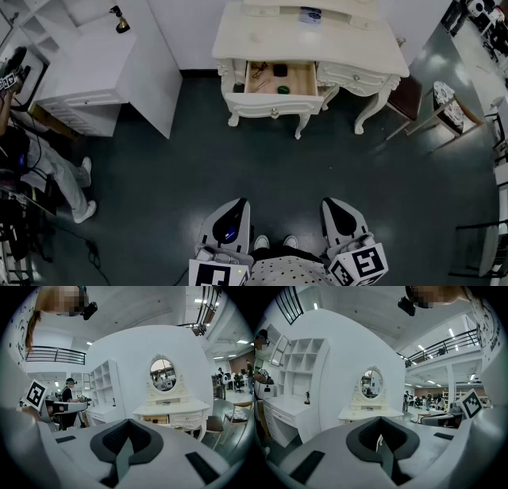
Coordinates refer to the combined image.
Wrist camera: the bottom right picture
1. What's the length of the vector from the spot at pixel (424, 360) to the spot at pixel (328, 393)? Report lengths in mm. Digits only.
4213
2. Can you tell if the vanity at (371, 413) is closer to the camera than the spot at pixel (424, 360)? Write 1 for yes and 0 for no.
1
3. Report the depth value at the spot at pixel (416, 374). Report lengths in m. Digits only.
3.815
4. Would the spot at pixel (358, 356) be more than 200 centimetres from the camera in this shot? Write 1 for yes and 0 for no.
0
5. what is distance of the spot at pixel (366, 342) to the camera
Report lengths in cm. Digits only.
114.5
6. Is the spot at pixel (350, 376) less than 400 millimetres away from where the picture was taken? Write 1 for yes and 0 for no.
0
